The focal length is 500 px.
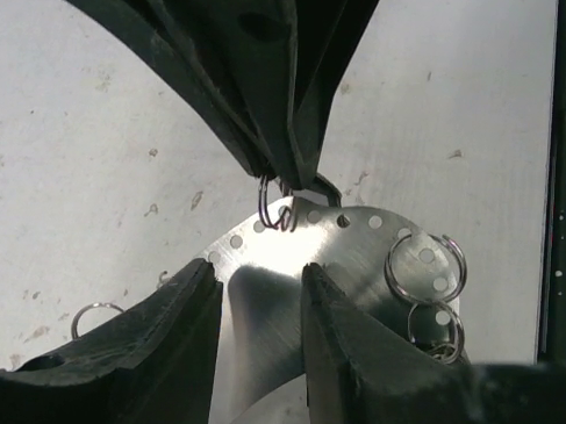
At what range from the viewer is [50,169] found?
0.945ft

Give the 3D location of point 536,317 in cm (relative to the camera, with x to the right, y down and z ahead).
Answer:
(9.4, 3.9, 18.7)

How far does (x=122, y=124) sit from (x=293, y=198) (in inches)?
6.74

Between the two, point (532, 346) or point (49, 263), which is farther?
point (49, 263)

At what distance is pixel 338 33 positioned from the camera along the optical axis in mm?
128

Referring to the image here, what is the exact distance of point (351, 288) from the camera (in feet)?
0.49

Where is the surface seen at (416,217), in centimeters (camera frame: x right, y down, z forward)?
(5.8, 0.3, 21.9)

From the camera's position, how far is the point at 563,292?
18.9 cm

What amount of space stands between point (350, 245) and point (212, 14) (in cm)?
8.9

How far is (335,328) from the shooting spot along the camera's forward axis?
9.1 centimetres

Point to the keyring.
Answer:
(389, 270)

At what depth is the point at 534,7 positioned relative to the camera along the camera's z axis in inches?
10.31

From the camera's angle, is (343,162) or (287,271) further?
(343,162)

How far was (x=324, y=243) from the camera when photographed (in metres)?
0.15

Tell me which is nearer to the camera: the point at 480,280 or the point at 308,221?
the point at 308,221

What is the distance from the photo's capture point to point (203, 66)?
10.0 cm

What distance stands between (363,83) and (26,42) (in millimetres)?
255

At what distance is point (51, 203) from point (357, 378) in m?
0.25
